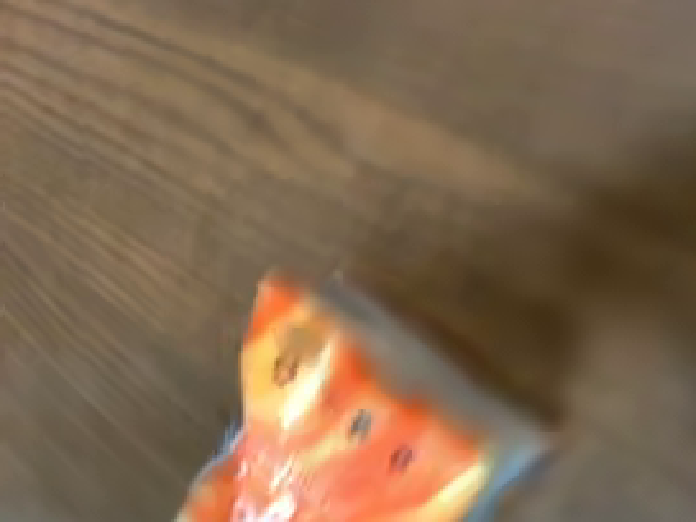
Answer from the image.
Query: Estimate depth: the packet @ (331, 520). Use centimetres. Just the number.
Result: 12.9
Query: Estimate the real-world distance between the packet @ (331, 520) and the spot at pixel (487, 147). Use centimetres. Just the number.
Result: 6.9
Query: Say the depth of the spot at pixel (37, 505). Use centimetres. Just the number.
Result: 23.5
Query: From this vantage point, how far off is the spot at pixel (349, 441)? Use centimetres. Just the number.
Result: 12.8
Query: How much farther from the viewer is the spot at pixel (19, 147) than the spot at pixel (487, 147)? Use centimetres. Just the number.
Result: 9.3
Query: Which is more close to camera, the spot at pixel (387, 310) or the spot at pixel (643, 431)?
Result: spot at pixel (643, 431)
